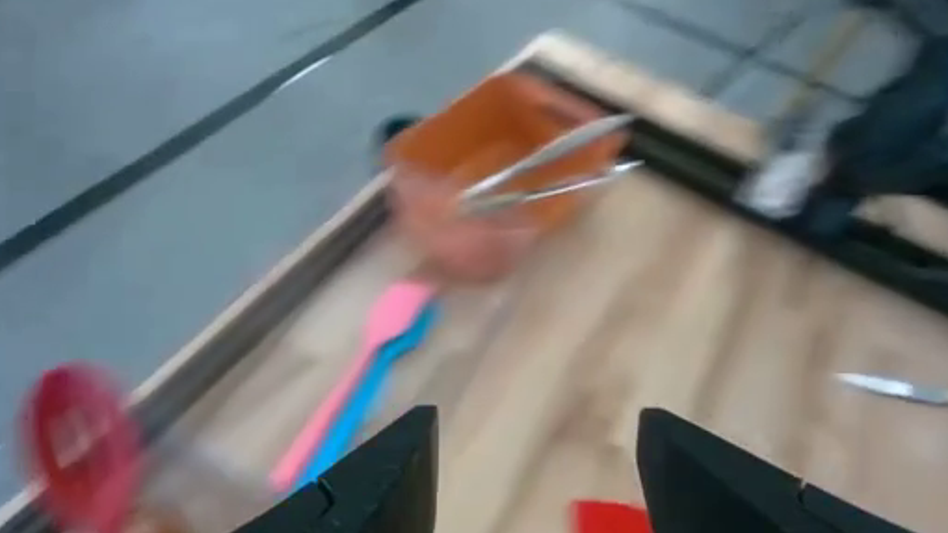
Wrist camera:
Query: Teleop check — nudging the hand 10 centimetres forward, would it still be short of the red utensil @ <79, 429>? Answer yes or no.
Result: yes
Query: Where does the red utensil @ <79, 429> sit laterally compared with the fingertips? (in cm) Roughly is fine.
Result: left: 28
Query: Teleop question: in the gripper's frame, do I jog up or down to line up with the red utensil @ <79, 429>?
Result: down
